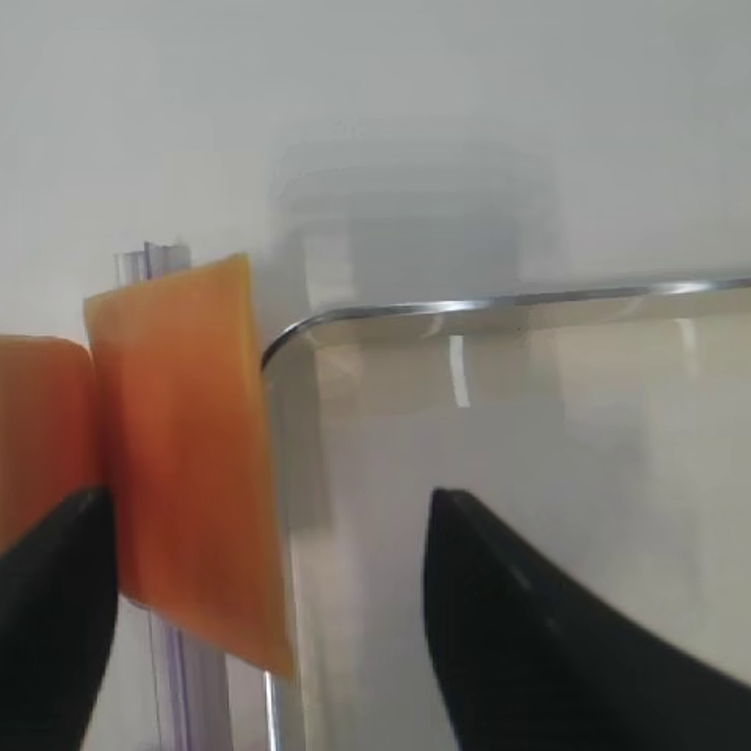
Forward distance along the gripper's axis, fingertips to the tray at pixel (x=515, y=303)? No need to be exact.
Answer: 11 cm.
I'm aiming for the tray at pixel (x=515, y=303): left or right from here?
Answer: Right.
